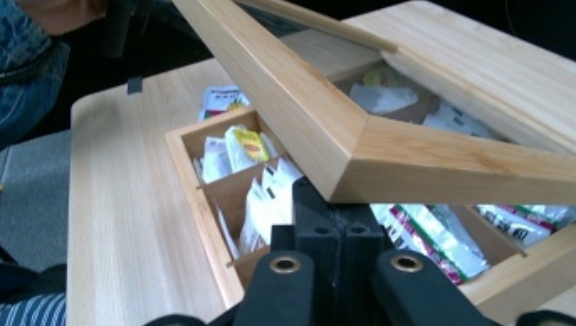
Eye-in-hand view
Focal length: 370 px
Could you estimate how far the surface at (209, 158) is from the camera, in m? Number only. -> 0.292
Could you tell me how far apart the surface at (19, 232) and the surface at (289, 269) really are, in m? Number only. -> 1.488
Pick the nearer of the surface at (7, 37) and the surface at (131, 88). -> surface at (7, 37)
